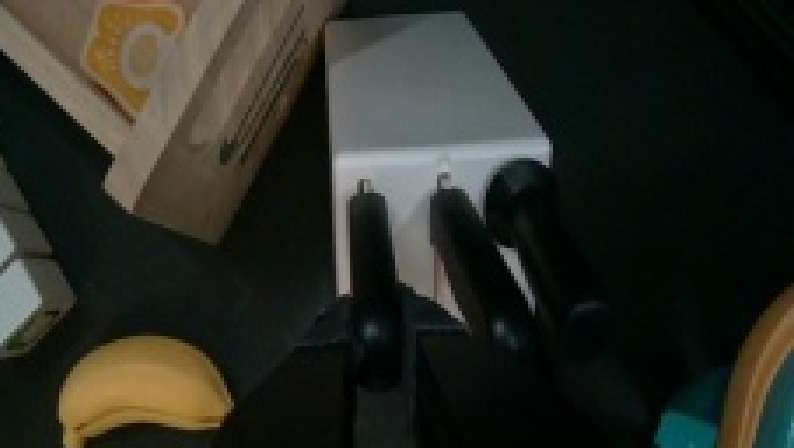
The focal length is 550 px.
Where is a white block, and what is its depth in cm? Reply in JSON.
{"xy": [26, 299], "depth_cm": 26.9}
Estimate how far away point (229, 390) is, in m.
0.303
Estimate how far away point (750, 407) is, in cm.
18.5
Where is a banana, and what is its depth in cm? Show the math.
Pixel: (166, 383)
Opposite edges: (60, 403), (217, 373)
Apparent size = sqrt((217 - 60)^2 + (403 - 373)^2) = 160 px
Actual size ≈ 8.1 cm
Depth = focal length * actual size / apparent size = 550 * 8.1 / 160 = 27.8 cm
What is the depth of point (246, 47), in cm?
20.5
